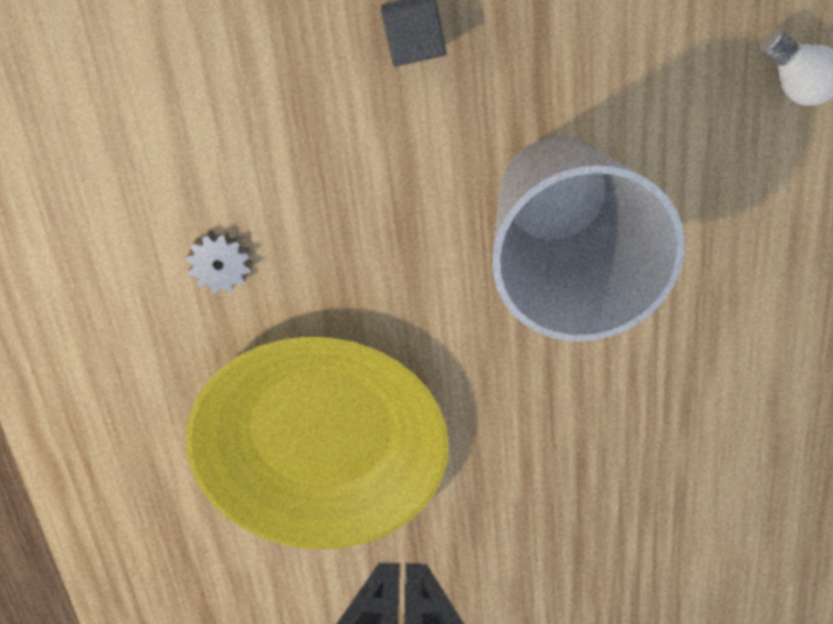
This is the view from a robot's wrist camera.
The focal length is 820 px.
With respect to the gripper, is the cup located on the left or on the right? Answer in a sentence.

Relative to the gripper, the cup is on the right.

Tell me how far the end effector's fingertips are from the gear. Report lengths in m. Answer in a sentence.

The gap from the gripper tips to the gear is around 0.285 m.

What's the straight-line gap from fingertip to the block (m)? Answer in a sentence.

Distance from the claw tips to the block is estimated at 0.257 m.

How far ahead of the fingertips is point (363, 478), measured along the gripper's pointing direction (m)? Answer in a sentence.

The forward distance from the fingertips along the approach axis to point (363, 478) is 0.260 m.

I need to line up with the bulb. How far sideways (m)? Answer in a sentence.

The off-center distance of the bulb from the gripper centerline is 0.171 m to the right.

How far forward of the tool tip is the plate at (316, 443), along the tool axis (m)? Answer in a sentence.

Depth-wise, along the approach, the plate lies in front of the fingers by 0.261 m.

